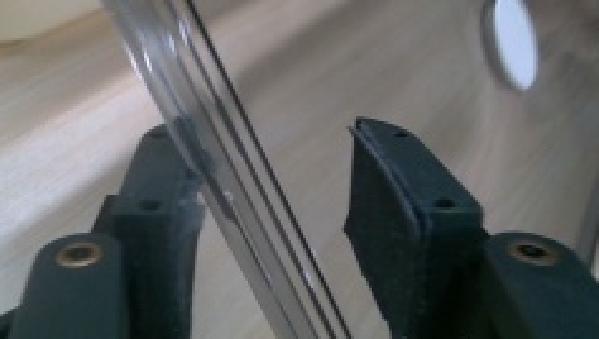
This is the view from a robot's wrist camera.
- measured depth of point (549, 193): 26.1 cm.
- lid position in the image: (218, 140)
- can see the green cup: 0.
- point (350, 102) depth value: 22.8 cm.
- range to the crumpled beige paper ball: No crumpled beige paper ball in view.
